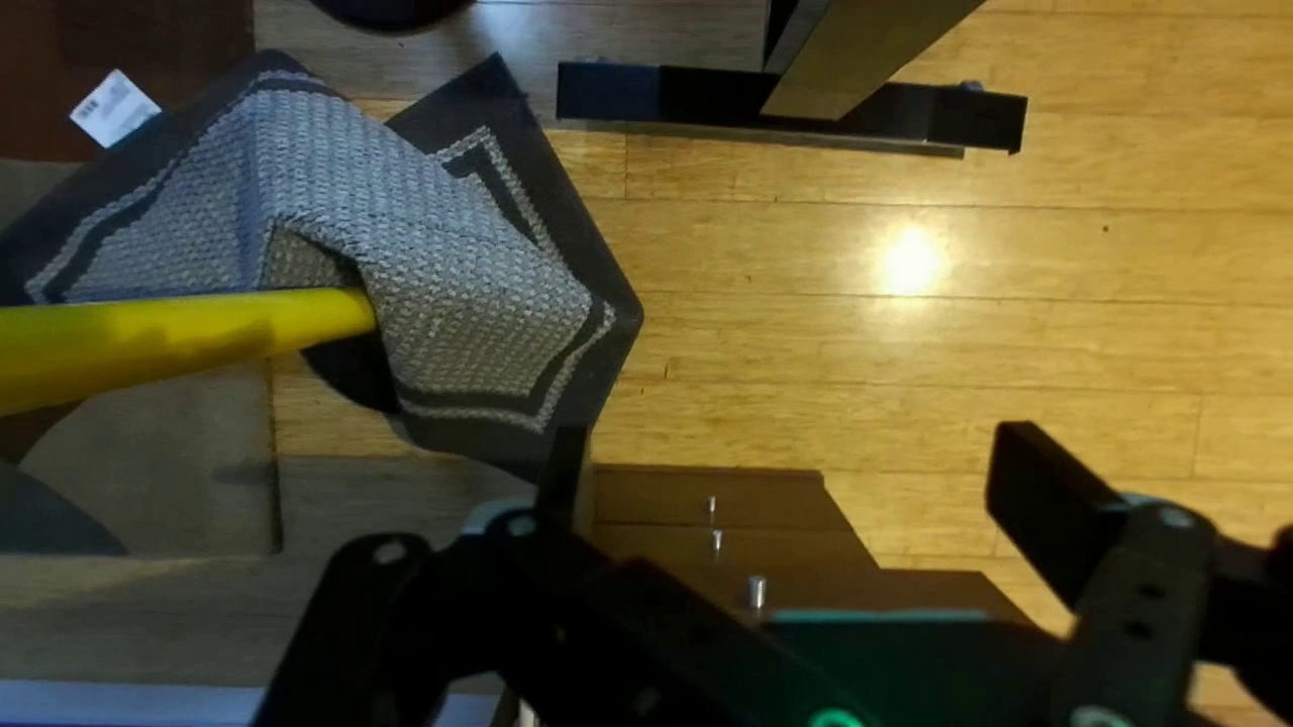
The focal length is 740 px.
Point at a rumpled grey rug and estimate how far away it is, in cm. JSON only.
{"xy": [424, 222], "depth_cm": 98.4}
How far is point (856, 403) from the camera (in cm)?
116.4
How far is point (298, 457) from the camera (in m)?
1.214
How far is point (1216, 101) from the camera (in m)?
1.087
